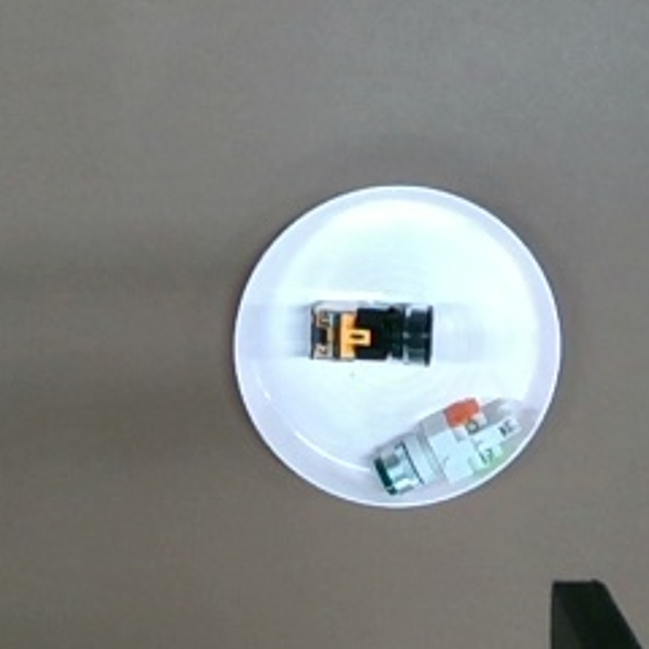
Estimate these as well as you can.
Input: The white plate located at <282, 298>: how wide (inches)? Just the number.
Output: 7.3
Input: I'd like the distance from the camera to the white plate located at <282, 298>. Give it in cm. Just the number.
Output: 60.4
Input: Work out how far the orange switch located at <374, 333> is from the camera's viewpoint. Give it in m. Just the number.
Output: 0.570
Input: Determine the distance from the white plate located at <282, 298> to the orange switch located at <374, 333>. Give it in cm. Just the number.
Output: 6.3
